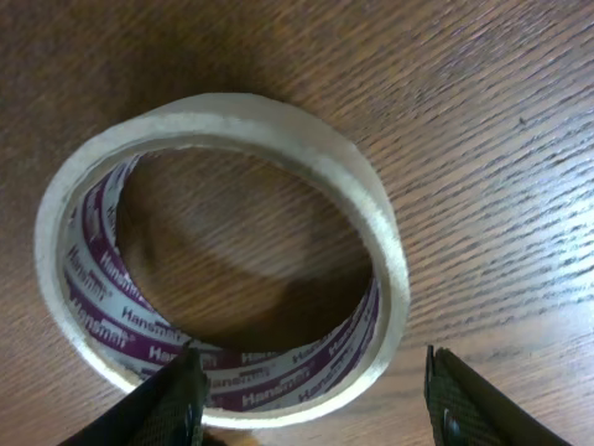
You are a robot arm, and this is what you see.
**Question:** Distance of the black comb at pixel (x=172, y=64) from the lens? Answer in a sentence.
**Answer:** I can't find the black comb in this picture.

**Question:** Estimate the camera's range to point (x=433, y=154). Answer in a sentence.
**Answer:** Point (x=433, y=154) lies at roughly 10.1 centimeters from the camera.

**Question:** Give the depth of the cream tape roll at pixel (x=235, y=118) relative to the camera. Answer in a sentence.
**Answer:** The range from the camera to the cream tape roll at pixel (x=235, y=118) is 7.5 centimeters.

